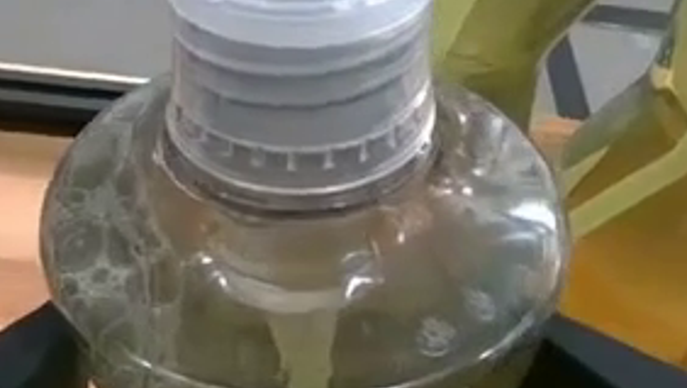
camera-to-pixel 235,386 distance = 3 inches.
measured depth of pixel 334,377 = 3 inches.
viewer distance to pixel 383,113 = 3 inches.
